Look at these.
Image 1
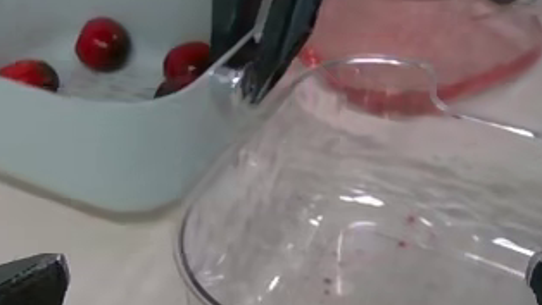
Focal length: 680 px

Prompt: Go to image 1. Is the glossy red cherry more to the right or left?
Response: left

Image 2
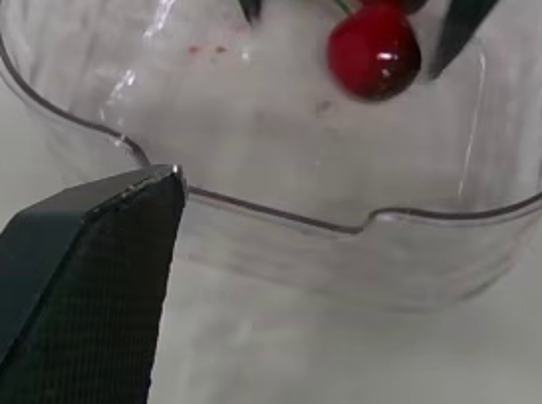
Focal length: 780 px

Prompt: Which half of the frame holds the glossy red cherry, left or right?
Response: right

